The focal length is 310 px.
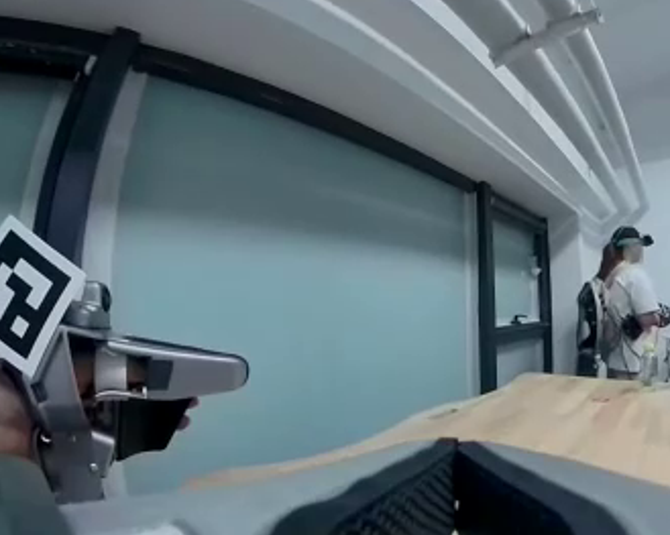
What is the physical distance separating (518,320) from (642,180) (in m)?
1.51

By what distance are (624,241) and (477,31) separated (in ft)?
4.70

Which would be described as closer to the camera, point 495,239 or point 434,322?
point 434,322

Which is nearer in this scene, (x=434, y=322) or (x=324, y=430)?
(x=324, y=430)

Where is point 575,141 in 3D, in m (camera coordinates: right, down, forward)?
(1.260, -0.755, 1.297)

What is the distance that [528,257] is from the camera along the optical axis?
1.97 meters

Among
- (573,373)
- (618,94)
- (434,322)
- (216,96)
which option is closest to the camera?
(216,96)

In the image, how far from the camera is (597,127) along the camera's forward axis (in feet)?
7.17

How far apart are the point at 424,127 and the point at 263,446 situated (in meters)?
1.29

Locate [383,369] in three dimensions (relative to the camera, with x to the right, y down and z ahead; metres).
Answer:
(0.184, 0.417, 1.221)

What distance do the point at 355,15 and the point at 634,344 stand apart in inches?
76.90

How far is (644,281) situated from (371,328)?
1.45m

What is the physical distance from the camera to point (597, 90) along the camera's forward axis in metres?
0.92

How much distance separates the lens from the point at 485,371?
144.0 cm

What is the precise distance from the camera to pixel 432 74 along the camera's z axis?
1098mm

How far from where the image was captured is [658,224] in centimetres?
182.0

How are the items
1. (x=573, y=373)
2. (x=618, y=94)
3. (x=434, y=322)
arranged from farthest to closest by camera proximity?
(x=618, y=94)
(x=573, y=373)
(x=434, y=322)

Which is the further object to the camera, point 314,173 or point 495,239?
point 495,239

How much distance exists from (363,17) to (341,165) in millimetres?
535

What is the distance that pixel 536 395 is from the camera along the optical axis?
84.9 centimetres

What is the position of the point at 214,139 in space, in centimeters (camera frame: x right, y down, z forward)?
(-39.4, -39.8, 99.4)

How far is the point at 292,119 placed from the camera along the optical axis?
1129 mm

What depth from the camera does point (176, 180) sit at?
930 mm
